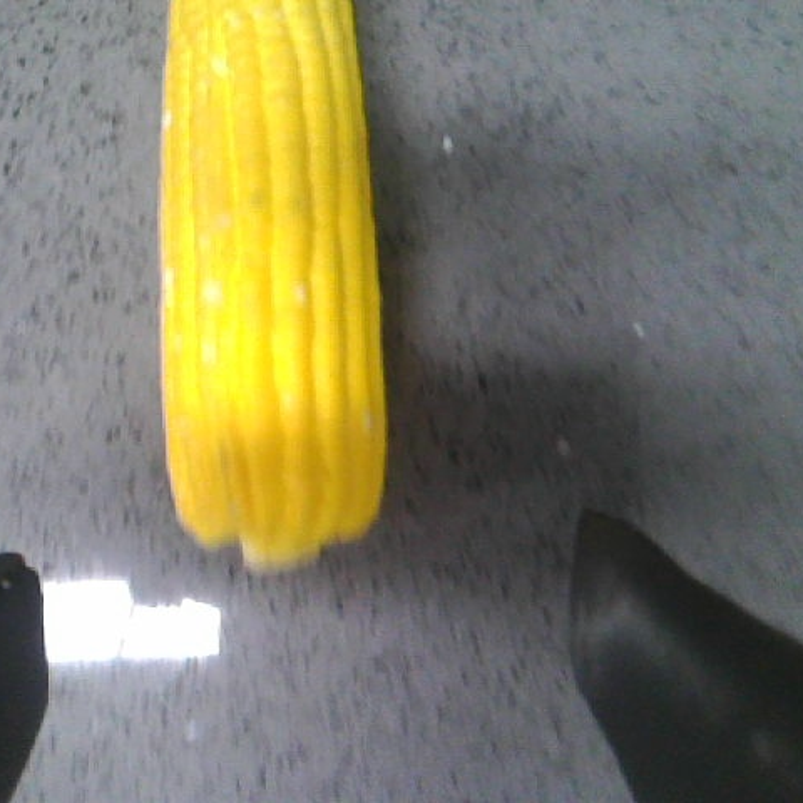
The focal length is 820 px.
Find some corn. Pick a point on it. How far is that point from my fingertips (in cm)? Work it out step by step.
Where the fingertips would meet: at (318, 608), depth ≈ 11.7 cm
Corn: at (271, 300), depth ≈ 17.3 cm
Ahead = object depth − fingertip depth = 17.3 − 11.7 = 5.6 cm
Right of the fingertips ≈ -0.8 cm
Down from the fingertips ≈ -4.9 cm
Total distance = √(ahead² + right² + down²) = √(5.6² + (-0.8)² + (-4.9)²) = 7.5 cm
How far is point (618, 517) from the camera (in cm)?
21.7
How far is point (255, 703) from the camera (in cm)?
21.1
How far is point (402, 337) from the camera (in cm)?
21.8
